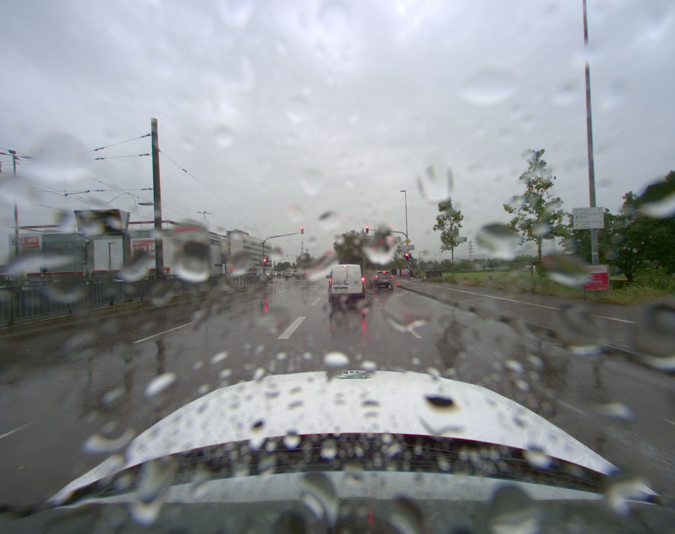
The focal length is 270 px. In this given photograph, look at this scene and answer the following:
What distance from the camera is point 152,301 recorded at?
11764 mm

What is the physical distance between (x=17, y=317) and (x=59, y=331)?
0.90 metres

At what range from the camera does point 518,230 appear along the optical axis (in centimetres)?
1398

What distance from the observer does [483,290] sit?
1444cm

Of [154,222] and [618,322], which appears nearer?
[618,322]

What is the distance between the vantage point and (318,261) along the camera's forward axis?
12.4 metres

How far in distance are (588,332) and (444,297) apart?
734 centimetres

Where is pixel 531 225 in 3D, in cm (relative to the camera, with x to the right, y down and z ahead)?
(1089, -230, 1486)

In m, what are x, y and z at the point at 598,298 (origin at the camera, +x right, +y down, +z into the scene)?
(8.88, 1.04, 8.92)

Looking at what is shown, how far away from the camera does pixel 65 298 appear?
8314 mm

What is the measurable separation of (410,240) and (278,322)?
26289 millimetres

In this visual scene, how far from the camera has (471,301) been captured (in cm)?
1098

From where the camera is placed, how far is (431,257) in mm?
30988

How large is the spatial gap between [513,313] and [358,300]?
6172mm

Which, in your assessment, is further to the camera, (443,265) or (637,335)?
(443,265)

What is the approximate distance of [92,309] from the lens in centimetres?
925

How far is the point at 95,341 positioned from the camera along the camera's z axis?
30.2 feet

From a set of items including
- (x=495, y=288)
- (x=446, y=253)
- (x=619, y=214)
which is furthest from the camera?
(x=619, y=214)

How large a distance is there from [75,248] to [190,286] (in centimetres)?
3305

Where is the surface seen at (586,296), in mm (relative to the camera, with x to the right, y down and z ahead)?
(9351, 1103, 9868)

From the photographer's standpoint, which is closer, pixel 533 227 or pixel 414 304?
pixel 533 227

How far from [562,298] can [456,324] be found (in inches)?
244

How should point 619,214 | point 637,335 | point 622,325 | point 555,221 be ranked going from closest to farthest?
1. point 637,335
2. point 622,325
3. point 555,221
4. point 619,214
